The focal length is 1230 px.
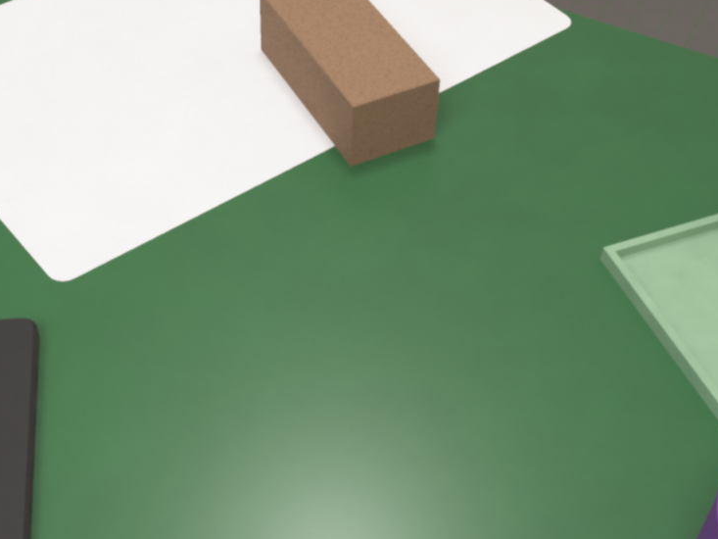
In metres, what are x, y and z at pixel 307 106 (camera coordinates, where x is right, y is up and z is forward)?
(-0.035, 0.110, 0.831)

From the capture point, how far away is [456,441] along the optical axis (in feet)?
2.149

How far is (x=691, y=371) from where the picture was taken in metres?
0.684

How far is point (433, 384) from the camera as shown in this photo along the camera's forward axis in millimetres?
680

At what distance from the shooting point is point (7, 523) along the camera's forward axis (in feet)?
1.962

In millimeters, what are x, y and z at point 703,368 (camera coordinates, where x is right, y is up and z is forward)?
(194, -56, 691)

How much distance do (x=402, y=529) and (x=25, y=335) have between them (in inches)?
9.19

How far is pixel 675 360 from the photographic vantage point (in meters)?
0.697

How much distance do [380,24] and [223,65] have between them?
120mm

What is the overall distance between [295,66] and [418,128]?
9.5 cm

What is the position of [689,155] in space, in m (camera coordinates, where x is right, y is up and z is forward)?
(0.220, 0.076, 0.818)

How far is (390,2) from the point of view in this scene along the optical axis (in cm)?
92.2

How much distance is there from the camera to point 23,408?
64.5 centimetres

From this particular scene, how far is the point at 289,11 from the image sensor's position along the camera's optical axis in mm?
824

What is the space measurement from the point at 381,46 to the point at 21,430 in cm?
34.0

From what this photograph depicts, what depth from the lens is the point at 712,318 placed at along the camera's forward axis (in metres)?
0.717
